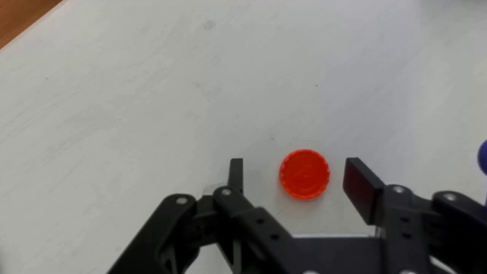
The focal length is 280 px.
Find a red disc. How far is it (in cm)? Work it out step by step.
Location: (304, 174)
Edges: (304, 149), (304, 200)
Size in pixels = 200 - 149 = 51 px
Physical size ≈ 3.2 cm
Depth = focal length × physical size / size in pixels = 280 × 3.2 / 51 = 17.6 cm
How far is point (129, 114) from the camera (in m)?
0.169
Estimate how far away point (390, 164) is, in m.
0.186
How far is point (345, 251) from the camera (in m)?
0.089
